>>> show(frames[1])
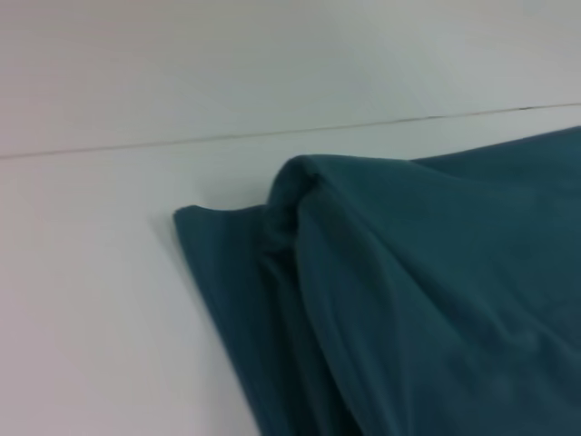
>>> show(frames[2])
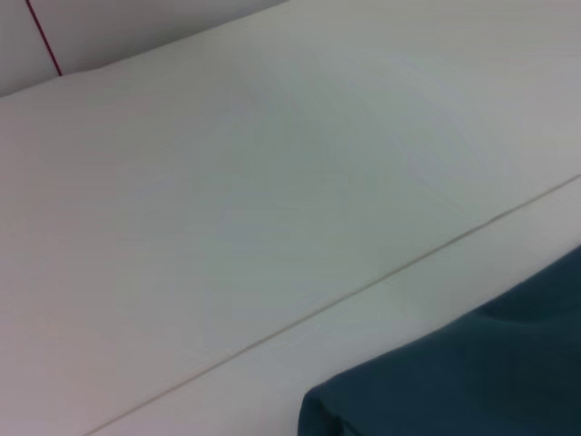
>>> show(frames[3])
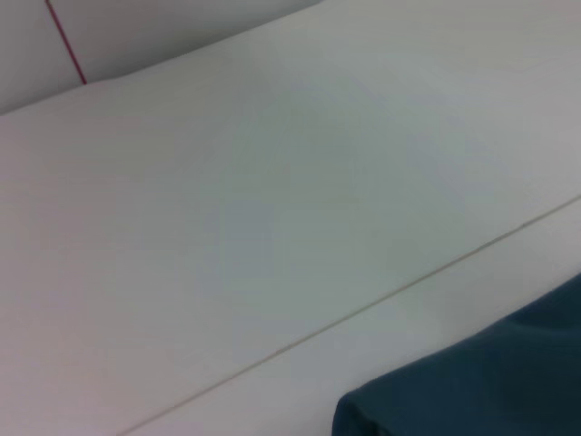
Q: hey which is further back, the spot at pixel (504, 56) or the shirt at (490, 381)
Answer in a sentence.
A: Of the two, the spot at pixel (504, 56) and the shirt at (490, 381), the farther is the spot at pixel (504, 56).
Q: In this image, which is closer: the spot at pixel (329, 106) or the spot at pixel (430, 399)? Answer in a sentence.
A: Of the two, the spot at pixel (329, 106) and the spot at pixel (430, 399), the one nearest the camera is the spot at pixel (430, 399).
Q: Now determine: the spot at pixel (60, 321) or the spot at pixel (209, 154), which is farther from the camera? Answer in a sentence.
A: Between the spot at pixel (60, 321) and the spot at pixel (209, 154), the greater distance from the camera belongs to the spot at pixel (209, 154).
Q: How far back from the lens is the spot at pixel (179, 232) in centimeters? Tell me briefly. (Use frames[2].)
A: The spot at pixel (179, 232) sits 41 centimetres from the camera.
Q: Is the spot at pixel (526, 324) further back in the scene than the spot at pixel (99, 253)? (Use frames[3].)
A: No
